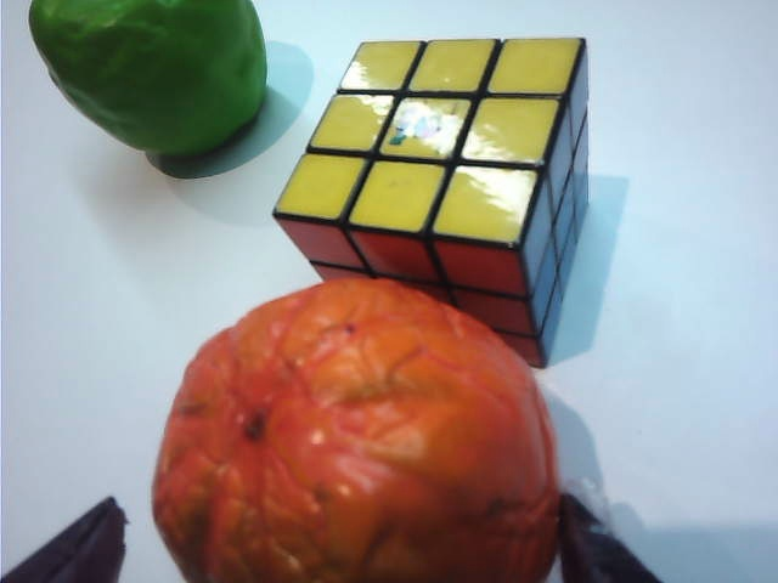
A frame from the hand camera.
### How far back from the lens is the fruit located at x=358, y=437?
0.076 m.

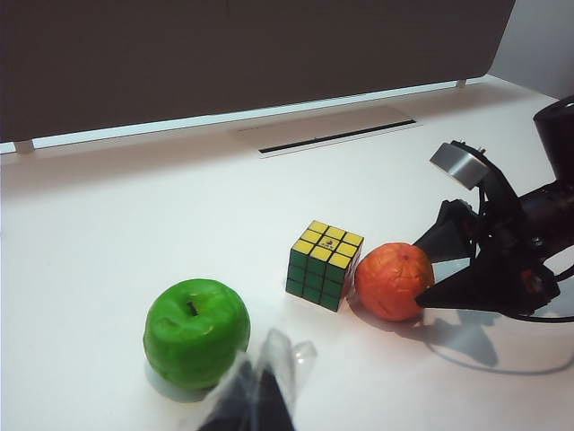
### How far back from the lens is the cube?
0.380 m.

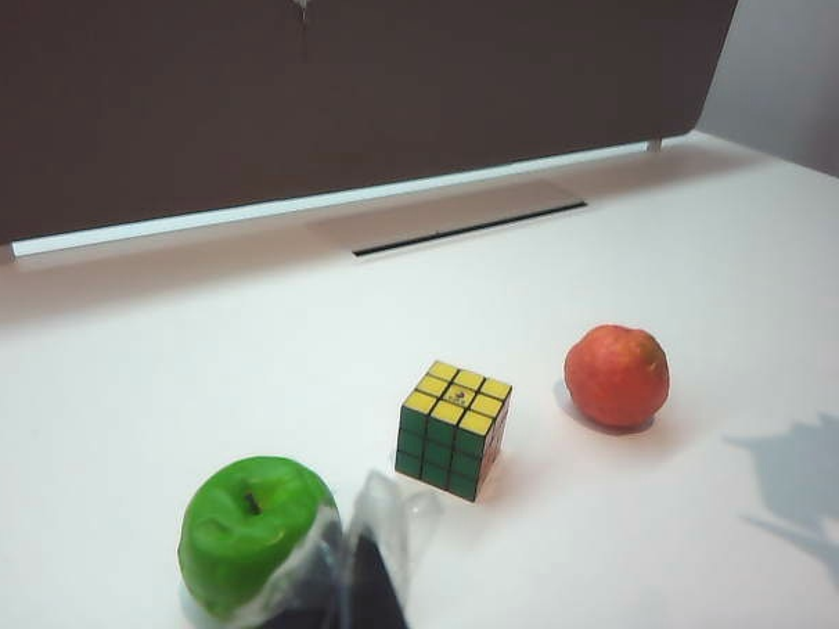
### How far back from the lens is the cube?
0.387 m.

